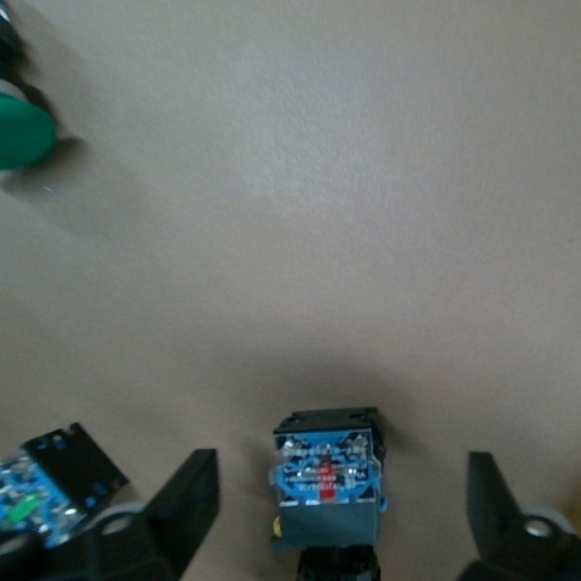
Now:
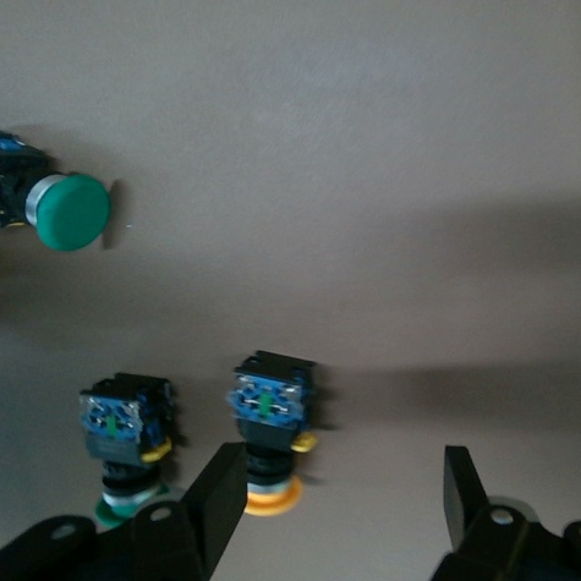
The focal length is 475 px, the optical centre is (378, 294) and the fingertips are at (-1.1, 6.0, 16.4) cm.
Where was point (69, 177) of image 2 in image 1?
[22, 97]
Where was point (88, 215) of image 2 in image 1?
[9, 148]
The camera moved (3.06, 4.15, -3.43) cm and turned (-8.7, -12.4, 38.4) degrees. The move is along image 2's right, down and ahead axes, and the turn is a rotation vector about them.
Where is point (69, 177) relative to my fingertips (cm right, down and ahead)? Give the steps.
Same point in image 1: (22, 97)
Lens distortion: small
Corrected for the turn = (22, 97) rotated by (8.7, 12.4, -38.4) degrees = (89, 260)
Shift in y = 260 - 177 = 83 px
Pixels from centre = 260 - 294 = -34 px
Depth = (focal length × move down - pixels from centre × move ahead) / shift = (475 × 4.15 - (-34) × (-3.43)) / 83 = (1971.25 - 116.62) / 83 = 1854.63 / 83 = 22.3 cm
Right of the camera ≈ -14.7 cm
Down from the camera ≈ -5.5 cm
Offset = (right, down, depth) - fingertips = (-14.7, -5.5, 22.3) - (-1.1, 6.0, 16.4) = (-13.6, -11.5, 5.9) cm
If I closed now, would that point be between the fingertips? no
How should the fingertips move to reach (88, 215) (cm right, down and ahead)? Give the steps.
Same point in image 1: (9, 148)
Lens distortion: small
Corrected for the turn = (9, 148) rotated by (8.7, 12.4, -38.4) degrees = (112, 302)
Shift in y = 302 - 215 = 87 px
Pixels from centre = 302 - 294 = 8 px
Depth = (focal length × move down - pixels from centre × move ahead) / shift = (475 × 4.15 - 8 × (-3.43)) / 87 = (1971.25 - (-27.44)) / 87 = 1998.69 / 87 = 23.0 cm
Right of the camera ≈ -14.2 cm
Down from the camera ≈ -3.8 cm
Offset = (right, down, depth) - fingertips = (-14.2, -3.8, 23.0) - (-1.1, 6.0, 16.4) = (-13.1, -9.8, 6.6) cm
If I closed now, would that point be between the fingertips? no
